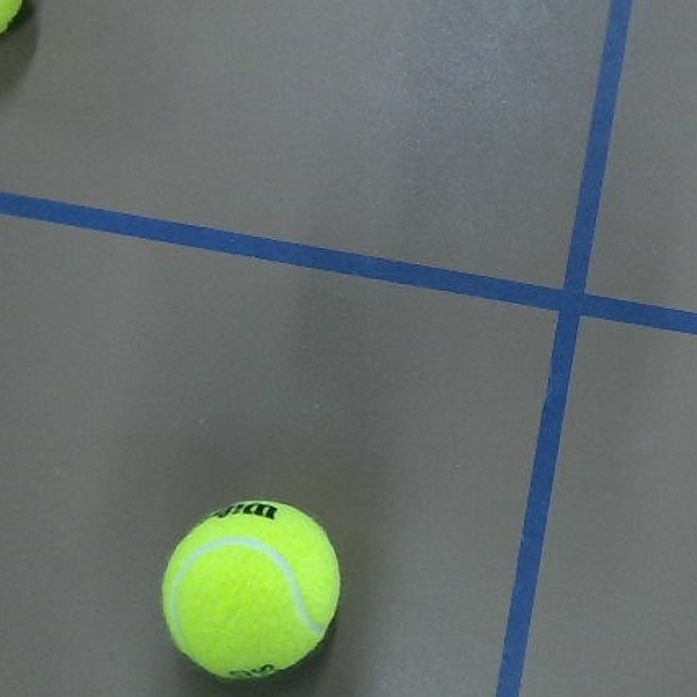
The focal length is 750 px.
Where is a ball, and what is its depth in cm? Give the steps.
Location: (250, 585)
Edges: (250, 501), (250, 678)
Span in pixels = 678 − 501 = 177 px
Physical span ≈ 6.6 cm
Depth = focal length × physical span ÷ span in pixels = 750 × 6.6 ÷ 177 = 28.0 cm
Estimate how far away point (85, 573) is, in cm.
34.1
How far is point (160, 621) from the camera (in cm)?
34.0
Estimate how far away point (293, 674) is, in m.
0.338
